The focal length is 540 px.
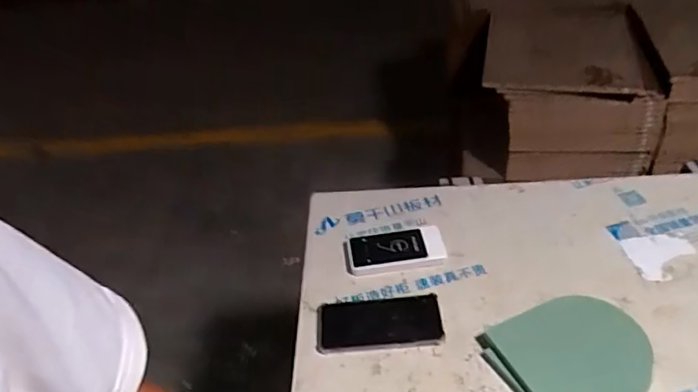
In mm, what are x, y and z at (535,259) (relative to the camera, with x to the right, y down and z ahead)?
(270, 92, 784)

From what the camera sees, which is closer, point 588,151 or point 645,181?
point 645,181

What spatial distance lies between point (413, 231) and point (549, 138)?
0.618 m

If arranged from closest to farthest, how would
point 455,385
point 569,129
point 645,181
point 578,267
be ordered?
point 455,385 → point 578,267 → point 645,181 → point 569,129

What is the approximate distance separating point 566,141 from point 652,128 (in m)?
0.186

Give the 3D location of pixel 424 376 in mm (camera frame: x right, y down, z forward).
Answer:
(93, 223, 670)

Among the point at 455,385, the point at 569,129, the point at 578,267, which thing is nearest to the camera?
the point at 455,385

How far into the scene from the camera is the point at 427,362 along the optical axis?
683 mm

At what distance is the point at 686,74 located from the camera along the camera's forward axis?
3.887 feet

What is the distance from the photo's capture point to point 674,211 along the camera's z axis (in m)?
0.833

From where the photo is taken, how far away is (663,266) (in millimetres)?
758

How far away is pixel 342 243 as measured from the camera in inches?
33.21

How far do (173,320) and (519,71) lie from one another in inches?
38.52

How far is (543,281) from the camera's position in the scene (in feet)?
2.457

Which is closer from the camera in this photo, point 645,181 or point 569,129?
point 645,181

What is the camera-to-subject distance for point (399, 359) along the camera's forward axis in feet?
2.258

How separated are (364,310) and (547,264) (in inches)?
10.61

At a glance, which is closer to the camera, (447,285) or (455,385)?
(455,385)

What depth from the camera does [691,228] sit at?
81.1 cm

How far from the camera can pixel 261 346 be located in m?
1.691

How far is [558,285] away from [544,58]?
57.5 centimetres

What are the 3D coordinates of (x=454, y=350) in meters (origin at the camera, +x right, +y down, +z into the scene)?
(0.135, 0.197, 0.693)

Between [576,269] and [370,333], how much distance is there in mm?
304
